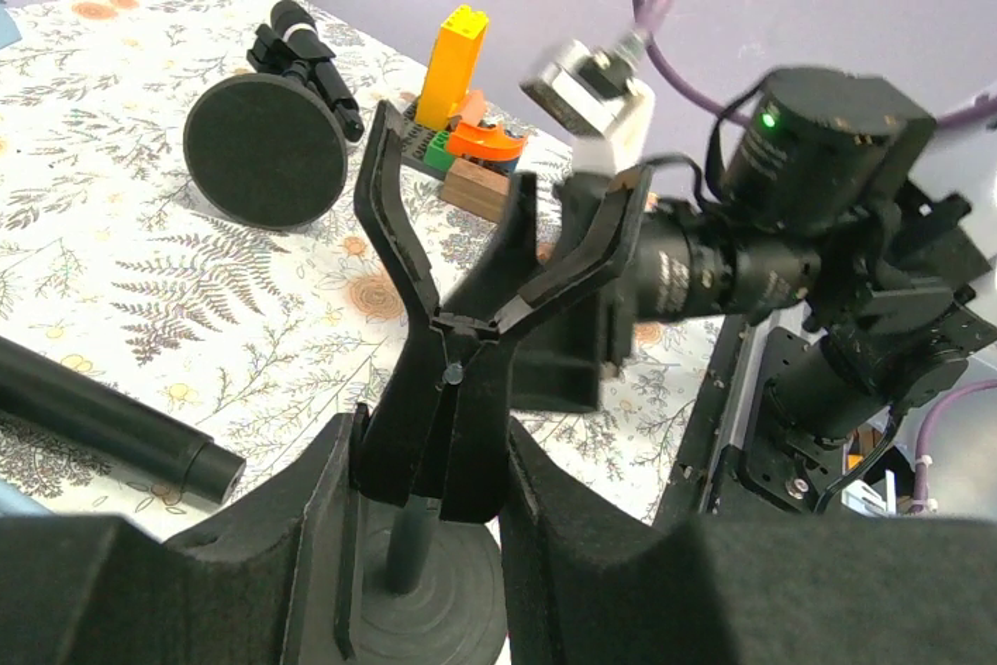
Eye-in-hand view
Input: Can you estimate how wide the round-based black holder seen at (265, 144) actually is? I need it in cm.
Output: 11.0
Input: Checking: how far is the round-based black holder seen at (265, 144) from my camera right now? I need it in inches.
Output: 16.1
